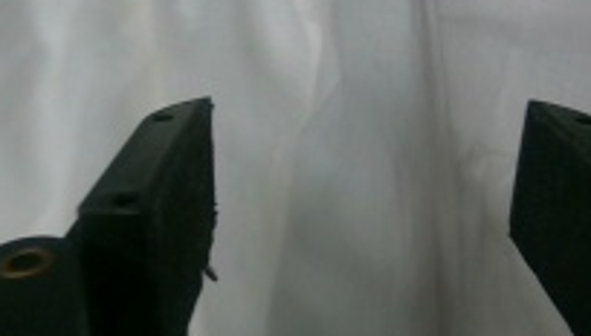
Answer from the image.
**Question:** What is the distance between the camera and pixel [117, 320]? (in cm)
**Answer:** 7.5 centimetres

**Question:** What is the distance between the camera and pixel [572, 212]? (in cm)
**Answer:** 8.6 centimetres

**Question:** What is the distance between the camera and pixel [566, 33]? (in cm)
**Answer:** 18.8 centimetres

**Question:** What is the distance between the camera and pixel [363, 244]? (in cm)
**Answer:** 15.3 centimetres

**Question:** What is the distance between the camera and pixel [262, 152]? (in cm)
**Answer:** 17.7 centimetres

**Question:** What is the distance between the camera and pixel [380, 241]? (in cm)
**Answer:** 15.2 centimetres

